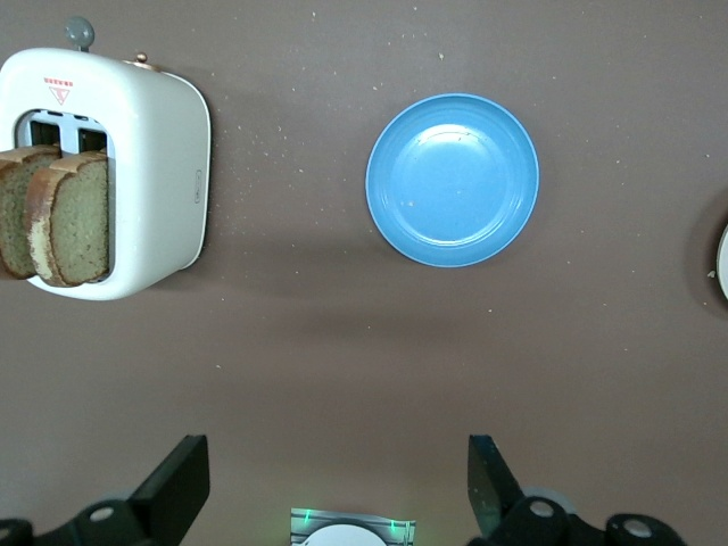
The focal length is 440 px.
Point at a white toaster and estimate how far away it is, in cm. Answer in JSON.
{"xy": [84, 101], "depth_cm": 36.6}
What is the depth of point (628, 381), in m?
0.60
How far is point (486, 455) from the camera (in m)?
0.13
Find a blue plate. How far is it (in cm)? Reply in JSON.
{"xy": [453, 164], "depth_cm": 51.8}
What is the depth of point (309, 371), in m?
0.61
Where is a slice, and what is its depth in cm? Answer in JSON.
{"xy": [66, 201], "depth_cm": 33.8}
